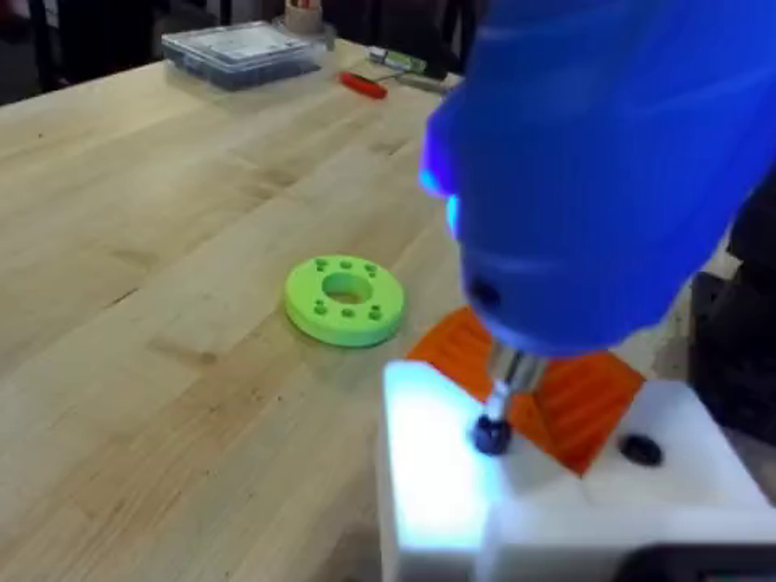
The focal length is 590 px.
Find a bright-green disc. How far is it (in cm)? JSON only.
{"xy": [345, 303], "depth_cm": 44.3}
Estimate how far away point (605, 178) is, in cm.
8.1
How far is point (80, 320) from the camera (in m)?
0.391
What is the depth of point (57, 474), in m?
0.301
